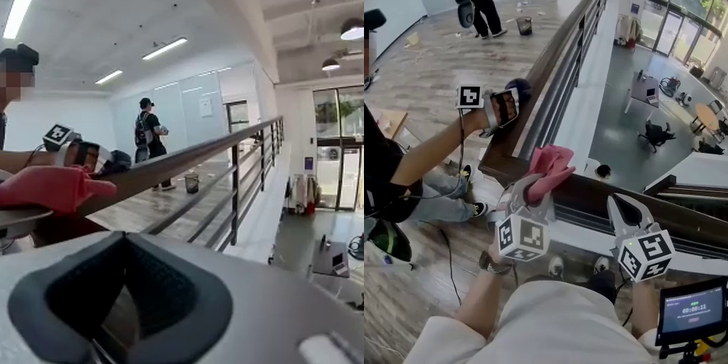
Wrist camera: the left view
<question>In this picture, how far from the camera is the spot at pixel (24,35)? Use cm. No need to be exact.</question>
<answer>about 205 cm</answer>
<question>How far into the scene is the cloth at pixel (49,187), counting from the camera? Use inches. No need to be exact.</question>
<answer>about 6 in</answer>
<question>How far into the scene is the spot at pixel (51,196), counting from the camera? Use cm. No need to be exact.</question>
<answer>about 16 cm</answer>
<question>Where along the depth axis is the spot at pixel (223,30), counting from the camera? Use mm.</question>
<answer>about 3642 mm</answer>
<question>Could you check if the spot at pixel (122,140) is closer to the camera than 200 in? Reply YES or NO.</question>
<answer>NO</answer>
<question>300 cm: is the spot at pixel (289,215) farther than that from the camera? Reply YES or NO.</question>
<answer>YES</answer>
